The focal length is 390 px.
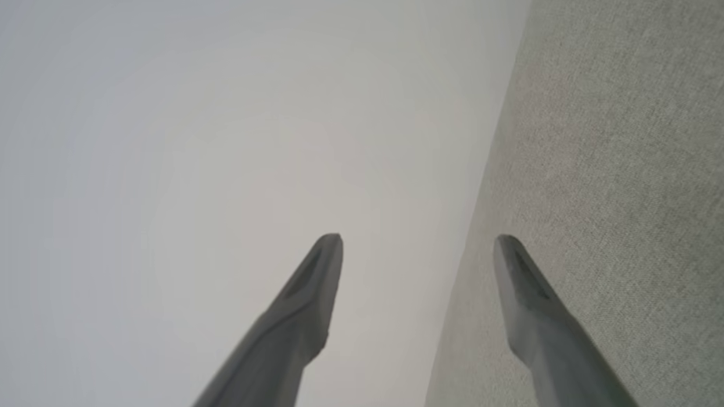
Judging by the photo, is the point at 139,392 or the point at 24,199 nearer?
the point at 24,199

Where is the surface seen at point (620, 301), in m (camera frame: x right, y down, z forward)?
(0.122, 0.047, 0.170)

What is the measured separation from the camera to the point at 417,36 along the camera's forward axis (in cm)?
49.7

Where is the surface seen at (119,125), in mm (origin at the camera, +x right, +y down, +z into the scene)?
(-344, -112, 583)

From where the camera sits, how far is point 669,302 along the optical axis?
142mm

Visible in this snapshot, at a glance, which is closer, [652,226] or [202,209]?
[652,226]

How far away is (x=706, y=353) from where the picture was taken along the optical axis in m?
0.125

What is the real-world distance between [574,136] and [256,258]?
23.94 inches

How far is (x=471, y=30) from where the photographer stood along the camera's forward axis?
0.486m

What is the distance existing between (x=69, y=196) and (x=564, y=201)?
71.4 centimetres

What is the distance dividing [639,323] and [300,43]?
0.489 metres

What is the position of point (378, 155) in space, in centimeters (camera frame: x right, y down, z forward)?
(2.6, -7.5, 60.1)

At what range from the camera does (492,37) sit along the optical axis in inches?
19.21

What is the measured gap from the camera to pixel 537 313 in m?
0.073

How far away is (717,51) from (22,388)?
1.176 m

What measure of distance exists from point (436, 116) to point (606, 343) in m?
0.430

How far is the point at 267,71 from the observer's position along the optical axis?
535 millimetres

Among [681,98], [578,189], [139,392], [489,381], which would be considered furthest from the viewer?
[139,392]

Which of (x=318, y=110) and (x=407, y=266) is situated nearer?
(x=318, y=110)

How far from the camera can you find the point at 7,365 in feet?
2.682

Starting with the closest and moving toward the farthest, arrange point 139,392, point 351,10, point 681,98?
point 681,98 < point 351,10 < point 139,392

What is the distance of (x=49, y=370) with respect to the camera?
822 millimetres

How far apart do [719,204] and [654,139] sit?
0.041 metres
